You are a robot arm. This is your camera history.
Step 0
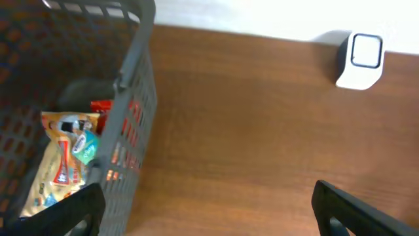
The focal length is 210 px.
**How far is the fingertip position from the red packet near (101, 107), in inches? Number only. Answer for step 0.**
17.5

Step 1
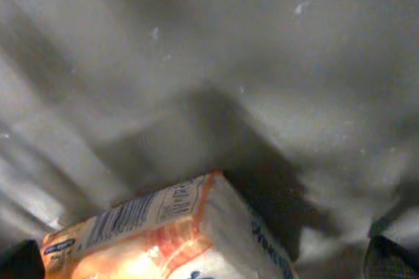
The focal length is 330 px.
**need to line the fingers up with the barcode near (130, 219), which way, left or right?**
left

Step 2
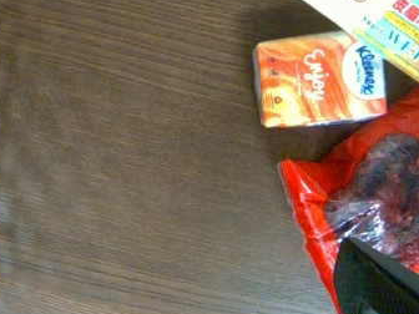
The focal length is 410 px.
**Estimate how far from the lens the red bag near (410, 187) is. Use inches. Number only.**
9.5

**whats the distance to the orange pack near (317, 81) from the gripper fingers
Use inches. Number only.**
7.4

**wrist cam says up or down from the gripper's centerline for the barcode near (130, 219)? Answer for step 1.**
up

